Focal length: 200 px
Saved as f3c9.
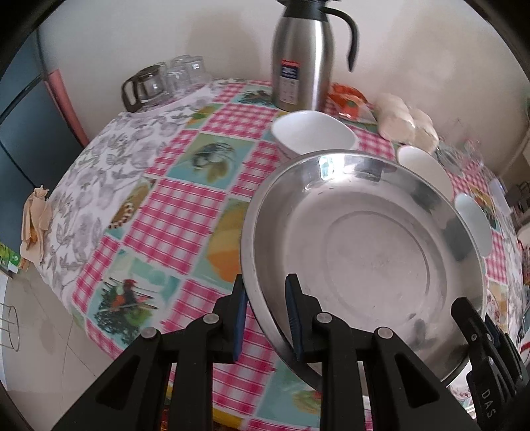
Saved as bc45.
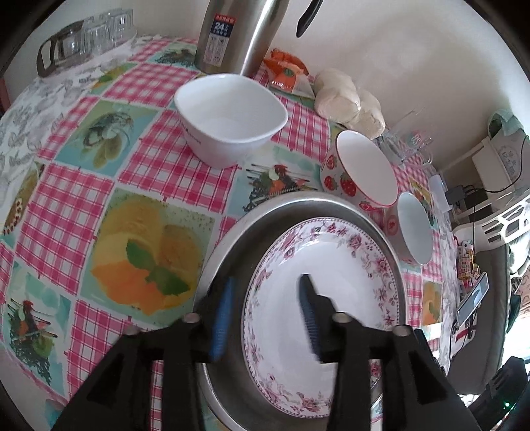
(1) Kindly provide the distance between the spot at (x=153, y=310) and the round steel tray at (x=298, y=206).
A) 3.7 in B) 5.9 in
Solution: B
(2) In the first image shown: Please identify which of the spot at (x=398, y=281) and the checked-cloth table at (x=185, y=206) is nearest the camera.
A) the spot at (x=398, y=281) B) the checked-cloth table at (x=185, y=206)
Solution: A
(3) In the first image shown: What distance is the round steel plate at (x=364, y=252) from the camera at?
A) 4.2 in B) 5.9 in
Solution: B
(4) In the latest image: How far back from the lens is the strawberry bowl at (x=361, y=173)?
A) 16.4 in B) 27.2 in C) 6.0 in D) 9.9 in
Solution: D
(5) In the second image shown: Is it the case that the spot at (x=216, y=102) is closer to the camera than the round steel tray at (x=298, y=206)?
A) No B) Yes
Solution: A
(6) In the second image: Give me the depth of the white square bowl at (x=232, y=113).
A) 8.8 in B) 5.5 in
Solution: A
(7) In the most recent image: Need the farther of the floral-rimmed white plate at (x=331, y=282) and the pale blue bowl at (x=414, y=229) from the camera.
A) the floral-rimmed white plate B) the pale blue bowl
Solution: B
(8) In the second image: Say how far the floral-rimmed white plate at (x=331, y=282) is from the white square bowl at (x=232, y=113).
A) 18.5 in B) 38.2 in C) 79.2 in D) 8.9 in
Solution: D
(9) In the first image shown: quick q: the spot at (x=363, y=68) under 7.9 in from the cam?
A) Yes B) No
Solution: B
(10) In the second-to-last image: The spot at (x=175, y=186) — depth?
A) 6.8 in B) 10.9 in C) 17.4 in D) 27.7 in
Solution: B
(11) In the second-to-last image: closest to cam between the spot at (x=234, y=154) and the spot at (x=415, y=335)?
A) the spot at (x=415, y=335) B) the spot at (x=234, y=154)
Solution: A
